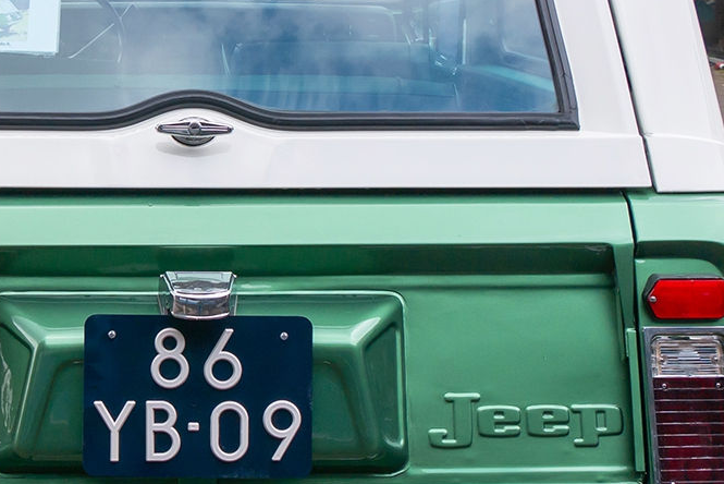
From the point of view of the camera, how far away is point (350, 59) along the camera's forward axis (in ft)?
8.37

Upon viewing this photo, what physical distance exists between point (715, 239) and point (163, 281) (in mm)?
894

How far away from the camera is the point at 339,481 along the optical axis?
236cm

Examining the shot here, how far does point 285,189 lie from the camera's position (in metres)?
2.38

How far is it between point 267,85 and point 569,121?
51 centimetres

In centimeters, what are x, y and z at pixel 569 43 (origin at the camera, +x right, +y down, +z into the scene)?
(35, -34, 253)

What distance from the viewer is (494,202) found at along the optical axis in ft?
7.96

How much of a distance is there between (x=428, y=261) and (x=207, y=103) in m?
0.46

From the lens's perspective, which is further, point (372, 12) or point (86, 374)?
point (372, 12)

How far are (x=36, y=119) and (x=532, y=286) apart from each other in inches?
33.8

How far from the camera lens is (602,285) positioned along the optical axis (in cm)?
242

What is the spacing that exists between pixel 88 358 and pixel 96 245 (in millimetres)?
180

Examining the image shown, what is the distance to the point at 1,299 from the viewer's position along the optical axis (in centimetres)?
228

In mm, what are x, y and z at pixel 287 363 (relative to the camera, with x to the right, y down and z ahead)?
(-116, 190, 2281)

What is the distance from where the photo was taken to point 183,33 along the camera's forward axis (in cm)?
253

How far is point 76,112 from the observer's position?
238 cm

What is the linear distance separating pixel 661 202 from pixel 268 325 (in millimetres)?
688

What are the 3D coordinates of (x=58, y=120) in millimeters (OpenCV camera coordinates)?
(-501, -200, 2367)

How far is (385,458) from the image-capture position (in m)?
2.36
